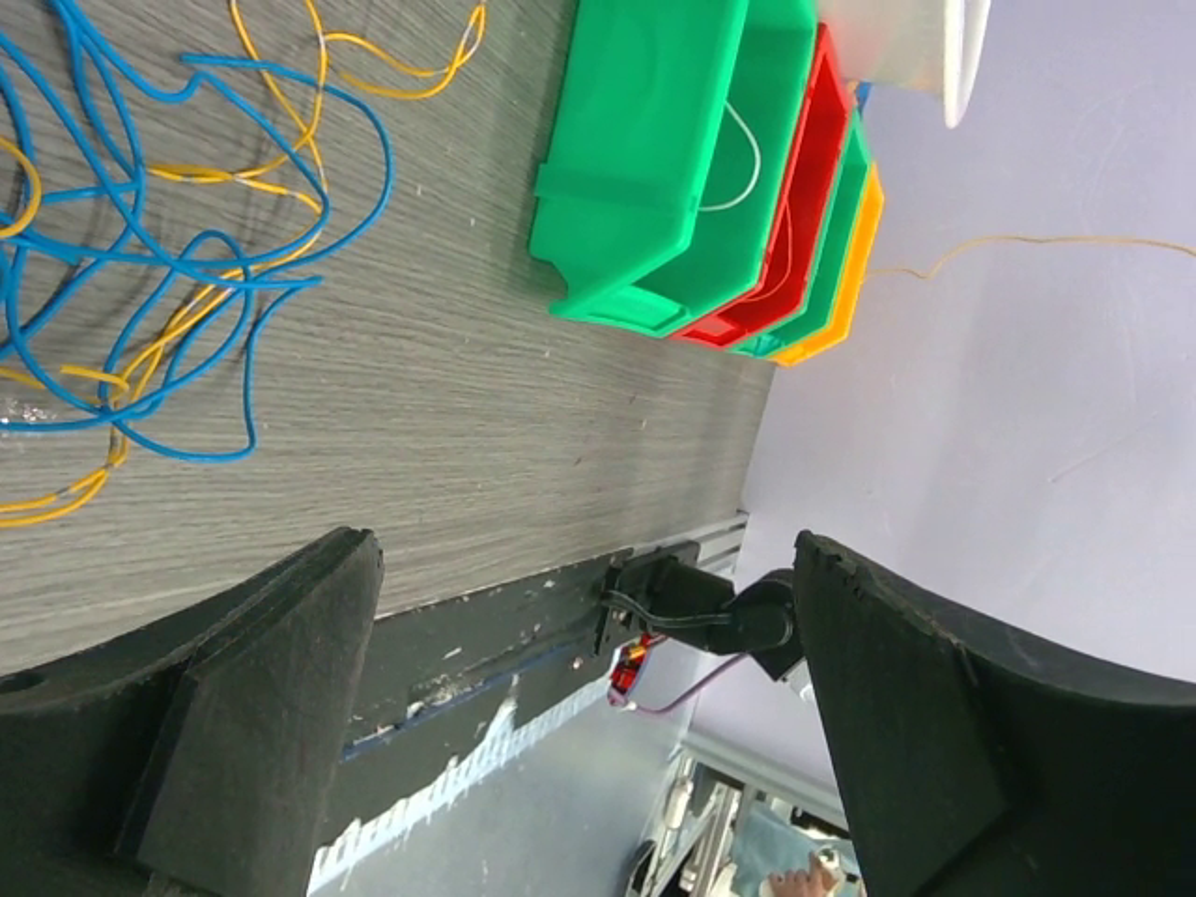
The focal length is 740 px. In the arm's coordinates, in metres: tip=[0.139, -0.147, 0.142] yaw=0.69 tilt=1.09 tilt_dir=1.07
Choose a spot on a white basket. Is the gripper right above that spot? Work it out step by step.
White basket: pixel (920, 45)
Going straight down, the gripper lands at: (171, 397)
Offset right in the image ~ 0.330 m
Offset up in the image ~ 0.081 m
Image right, in the arm's axes = (cos(yaw), sin(yaw)) = (cos(0.69), sin(0.69)) = (0.771, 0.637)
Image up, in the arm's axes = (-sin(yaw), cos(yaw)) = (-0.637, 0.771)
Move = offset right * image right + offset up * image up = 0.330 * (0.771, 0.637) + 0.081 * (-0.637, 0.771) = (0.203, 0.273) m
Target = tip + move = (0.139, -0.147) + (0.203, 0.273) = (0.342, 0.126) m
Length of the move = sqrt(0.203**2 + 0.273**2) = 0.340 m
Lined up (within 0.02 m)? 0.340 >= 0.02, so no
